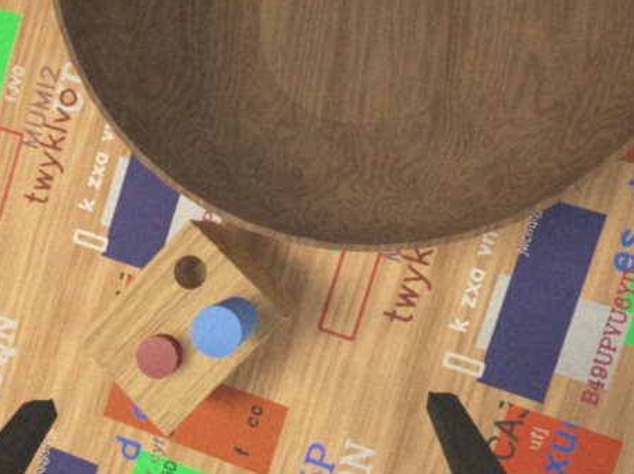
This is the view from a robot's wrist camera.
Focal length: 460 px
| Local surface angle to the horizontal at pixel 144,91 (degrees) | 61° |
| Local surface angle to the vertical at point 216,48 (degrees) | 54° |
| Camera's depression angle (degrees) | 86° |
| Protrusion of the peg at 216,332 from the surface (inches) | 1 inch |
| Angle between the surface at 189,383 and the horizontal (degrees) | 0° |
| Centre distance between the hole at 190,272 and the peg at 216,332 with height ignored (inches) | 1 inch |
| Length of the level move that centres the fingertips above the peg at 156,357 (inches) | 2 inches |
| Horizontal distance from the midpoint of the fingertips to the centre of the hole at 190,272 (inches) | 2 inches |
